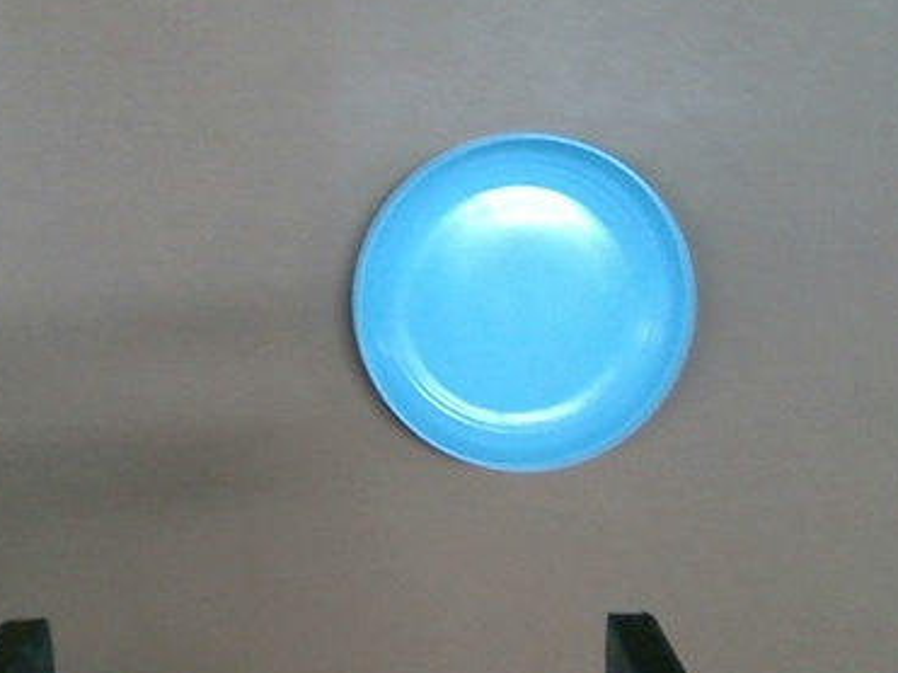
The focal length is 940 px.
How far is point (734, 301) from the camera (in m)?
0.57
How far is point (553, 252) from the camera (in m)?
0.56
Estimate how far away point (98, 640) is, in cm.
58.7
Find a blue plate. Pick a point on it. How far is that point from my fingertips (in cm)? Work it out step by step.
Where the fingertips would meet: at (333, 628), depth ≈ 16.4 cm
Blue plate: at (526, 284), depth ≈ 56.2 cm
Ahead = object depth - fingertip depth = 56.2 - 16.4 = 39.8 cm
Right of the fingertips ≈ 8.9 cm
Down from the fingertips ≈ -6.1 cm
Distance = √(ahead² + right² + down²) = √(39.8² + 8.9² + (-6.1)²) = 41.2 cm
